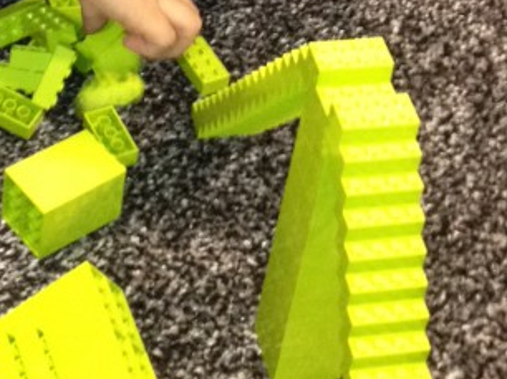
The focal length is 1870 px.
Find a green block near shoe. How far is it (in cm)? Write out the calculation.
Position in the image: (63, 194)
Endpoints: (10, 227), (118, 159)
Span in pixels = √((118 − 10)² + (227 − 159)²) = 128 px
True span ≈ 5.3 cm
Depth = focal length × true span / span in pixels = 1870 × 5.3 / 128 = 77.4 cm
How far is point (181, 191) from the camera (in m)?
0.823
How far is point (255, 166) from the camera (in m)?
0.835
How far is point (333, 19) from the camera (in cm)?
88.8
